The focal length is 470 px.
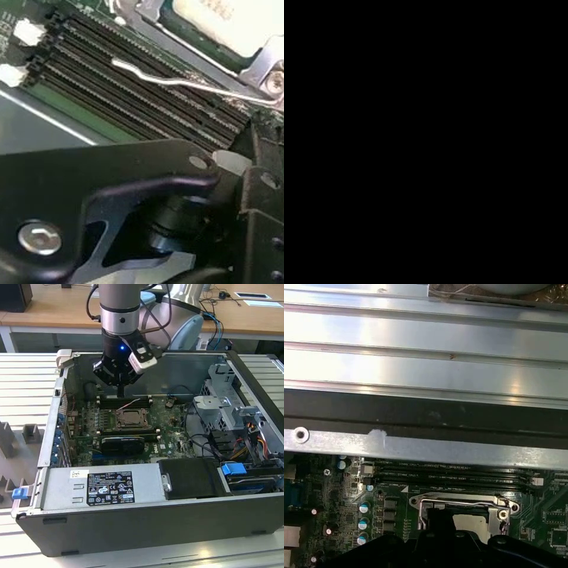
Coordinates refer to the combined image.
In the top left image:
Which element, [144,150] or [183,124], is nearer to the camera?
[144,150]

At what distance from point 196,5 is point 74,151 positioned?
0.109 metres

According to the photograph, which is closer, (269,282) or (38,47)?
(269,282)

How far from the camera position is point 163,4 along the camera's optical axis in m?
0.189

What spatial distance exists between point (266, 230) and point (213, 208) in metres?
0.020

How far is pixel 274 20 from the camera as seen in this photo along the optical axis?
0.182 m

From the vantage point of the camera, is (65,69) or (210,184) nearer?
(210,184)

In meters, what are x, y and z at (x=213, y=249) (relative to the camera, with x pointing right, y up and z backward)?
(0.016, -0.024, -0.104)

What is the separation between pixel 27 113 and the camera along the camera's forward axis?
0.720 feet

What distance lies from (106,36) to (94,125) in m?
0.042

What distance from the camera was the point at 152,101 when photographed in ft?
0.703

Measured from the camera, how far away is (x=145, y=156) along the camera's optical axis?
10.4 cm

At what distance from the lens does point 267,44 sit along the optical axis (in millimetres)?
187

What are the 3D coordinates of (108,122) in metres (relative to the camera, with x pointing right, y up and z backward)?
(-0.014, 0.008, -0.224)

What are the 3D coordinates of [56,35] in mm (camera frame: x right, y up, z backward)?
(-33, 42, -201)

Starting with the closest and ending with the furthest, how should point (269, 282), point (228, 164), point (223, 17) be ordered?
point (269, 282) < point (228, 164) < point (223, 17)

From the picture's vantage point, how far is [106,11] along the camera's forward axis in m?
0.201

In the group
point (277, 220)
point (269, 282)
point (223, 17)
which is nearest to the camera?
point (269, 282)

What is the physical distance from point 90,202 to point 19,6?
5.70 inches

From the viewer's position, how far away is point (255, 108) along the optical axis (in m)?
0.208

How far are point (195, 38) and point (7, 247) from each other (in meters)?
0.144

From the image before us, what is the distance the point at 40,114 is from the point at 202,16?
3.34 inches

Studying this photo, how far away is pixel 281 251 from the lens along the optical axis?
0.282 feet
